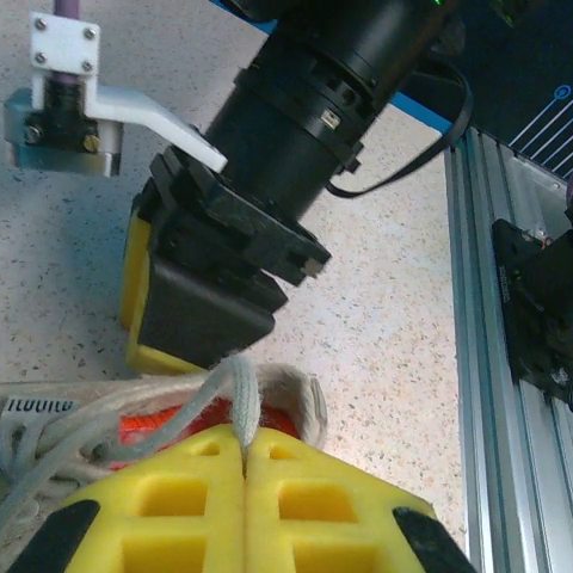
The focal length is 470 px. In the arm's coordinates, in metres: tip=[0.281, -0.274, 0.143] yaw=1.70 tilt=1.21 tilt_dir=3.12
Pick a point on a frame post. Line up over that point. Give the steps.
Frame post: at (496, 358)
Going straight down, the gripper lands at: (124, 566)
Offset right in the picture ≈ 0.261 m
Offset up in the picture ≈ 0.160 m
Picture right, in the arm's axes = (cos(yaw), sin(yaw)) = (cos(1.70), sin(1.70)) = (-0.129, 0.992)
Picture up, in the arm's axes = (-sin(yaw), cos(yaw)) = (-0.992, -0.129)
Move = offset right × picture right + offset up × picture up = 0.261 × (-0.129, 0.992) + 0.160 × (-0.992, -0.129) = (-0.192, 0.238) m
New position = tip + move = (0.281, -0.274) + (-0.192, 0.238) = (0.089, -0.036) m
Distance to move = √((-0.192)² + 0.238²) = 0.306 m
Lined up before moving (within 0.02 m)? 0.306 ≥ 0.02, so no
